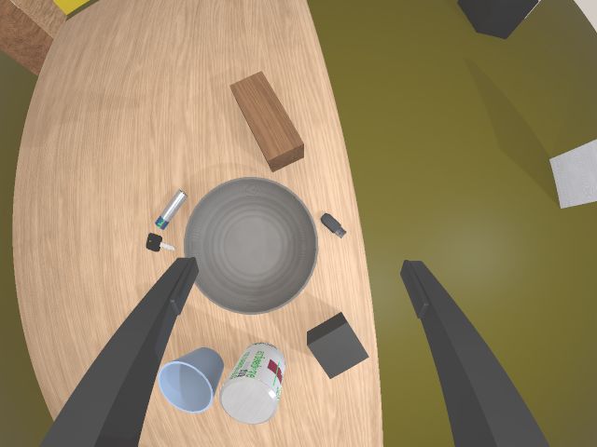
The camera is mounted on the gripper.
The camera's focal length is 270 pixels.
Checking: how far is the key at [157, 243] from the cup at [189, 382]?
roughly 22.0 centimetres
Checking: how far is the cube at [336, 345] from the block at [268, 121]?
roughly 30.4 centimetres
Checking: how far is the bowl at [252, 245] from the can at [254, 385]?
roughly 19.2 centimetres
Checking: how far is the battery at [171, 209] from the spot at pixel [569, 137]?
roughly 216.8 centimetres
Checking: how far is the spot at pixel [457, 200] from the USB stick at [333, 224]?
roughly 92.1 centimetres
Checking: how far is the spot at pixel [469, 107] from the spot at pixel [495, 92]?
roughly 27.7 centimetres
